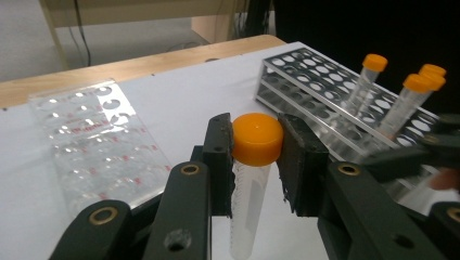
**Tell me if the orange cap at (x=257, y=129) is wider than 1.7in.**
No.

